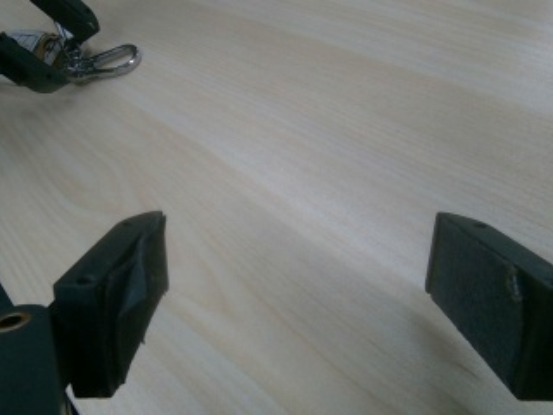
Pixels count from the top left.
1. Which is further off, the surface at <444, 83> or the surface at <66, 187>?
The surface at <66, 187>.
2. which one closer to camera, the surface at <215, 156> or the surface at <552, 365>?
The surface at <552, 365>.
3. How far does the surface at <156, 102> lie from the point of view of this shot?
About 20.8 cm.
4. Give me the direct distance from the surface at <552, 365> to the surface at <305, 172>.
About 11.0 cm.
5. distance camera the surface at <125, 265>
About 7.3 cm.
